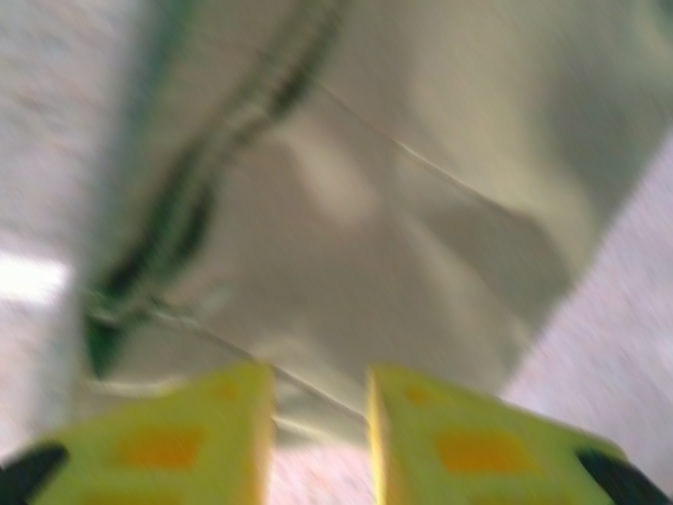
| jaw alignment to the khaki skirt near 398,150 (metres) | right by 0.023, up by 0.007 |
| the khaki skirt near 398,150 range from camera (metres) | 0.169 |
